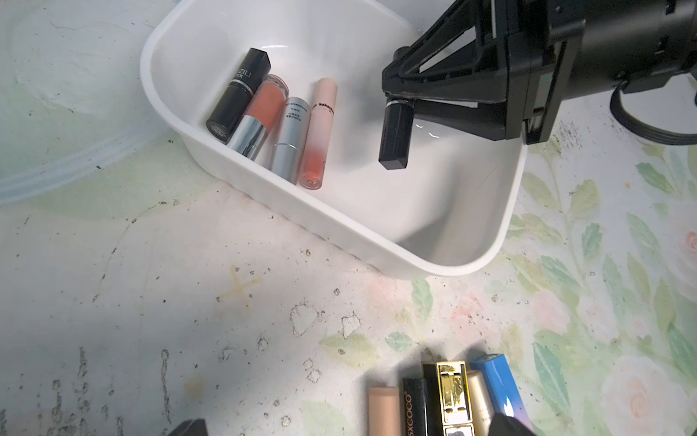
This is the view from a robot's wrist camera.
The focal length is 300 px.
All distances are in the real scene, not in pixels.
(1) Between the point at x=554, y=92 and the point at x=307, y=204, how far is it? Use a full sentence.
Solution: In the real scene, the point at x=307, y=204 and the point at x=554, y=92 are separated by 13.8 centimetres, point to point.
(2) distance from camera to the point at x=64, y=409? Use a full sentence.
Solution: The point at x=64, y=409 is at a depth of 16.4 centimetres.
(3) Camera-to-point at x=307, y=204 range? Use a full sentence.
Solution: The depth of the point at x=307, y=204 is 17.9 centimetres.
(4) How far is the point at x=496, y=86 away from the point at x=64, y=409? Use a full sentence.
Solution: The distance separating the point at x=496, y=86 and the point at x=64, y=409 is roughly 29.2 centimetres.
